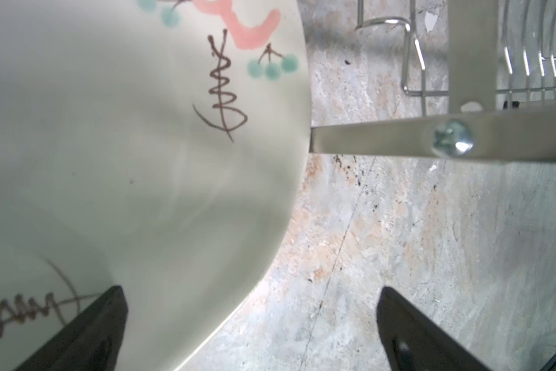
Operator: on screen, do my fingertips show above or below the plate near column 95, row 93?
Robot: Below
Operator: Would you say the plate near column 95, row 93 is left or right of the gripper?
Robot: left
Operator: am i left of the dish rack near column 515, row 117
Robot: Yep
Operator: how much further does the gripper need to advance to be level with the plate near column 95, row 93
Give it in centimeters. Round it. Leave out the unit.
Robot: 3
